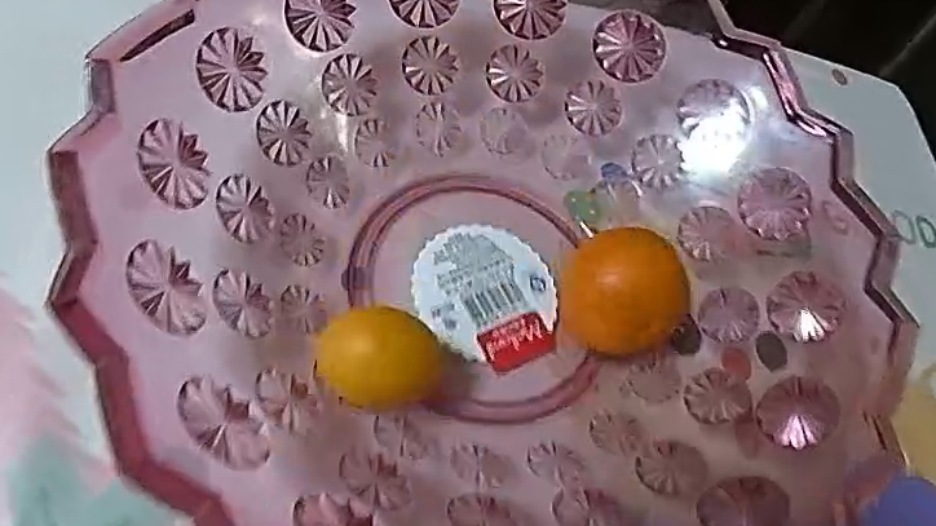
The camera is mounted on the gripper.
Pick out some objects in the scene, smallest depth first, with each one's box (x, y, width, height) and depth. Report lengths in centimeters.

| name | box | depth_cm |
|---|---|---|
| orange fruit | [315, 306, 128, 104] | 23.1 |
| orange fruit | [557, 225, 133, 132] | 24.0 |

